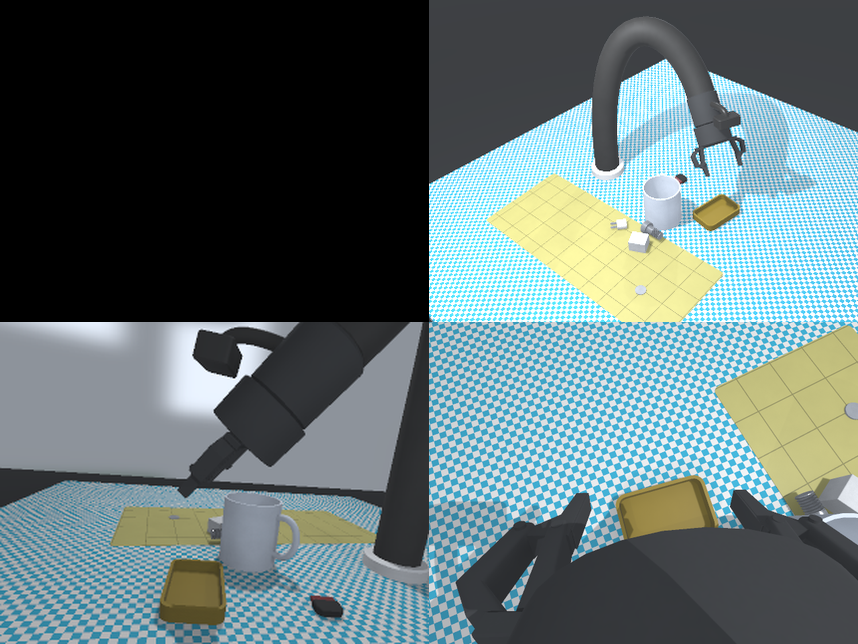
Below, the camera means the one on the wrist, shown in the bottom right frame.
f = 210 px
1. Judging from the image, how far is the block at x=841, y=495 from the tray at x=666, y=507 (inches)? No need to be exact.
7 inches
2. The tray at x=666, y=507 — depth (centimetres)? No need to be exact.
25 centimetres
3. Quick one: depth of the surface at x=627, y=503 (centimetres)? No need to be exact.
25 centimetres
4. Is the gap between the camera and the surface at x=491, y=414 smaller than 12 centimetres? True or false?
False
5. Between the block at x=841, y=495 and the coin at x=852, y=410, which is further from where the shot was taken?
The coin
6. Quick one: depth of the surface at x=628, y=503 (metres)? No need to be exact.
0.25 metres
